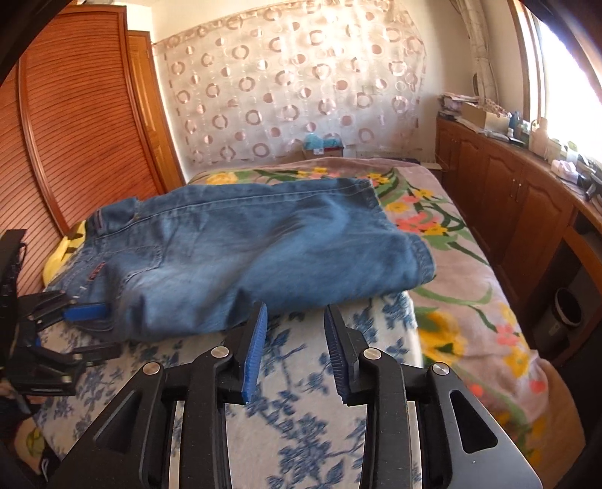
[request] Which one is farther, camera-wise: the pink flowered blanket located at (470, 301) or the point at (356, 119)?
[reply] The point at (356, 119) is more distant.
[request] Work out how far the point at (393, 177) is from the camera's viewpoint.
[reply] Maybe 104.2 cm.
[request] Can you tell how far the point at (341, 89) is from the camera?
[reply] The point at (341, 89) sits about 151.0 cm away.
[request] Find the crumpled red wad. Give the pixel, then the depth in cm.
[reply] I'd need a view that shows the crumpled red wad, and this one doesn't.
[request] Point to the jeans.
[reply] (245, 241)
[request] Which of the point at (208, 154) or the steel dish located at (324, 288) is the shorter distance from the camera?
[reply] I don't see any steel dish in this image.
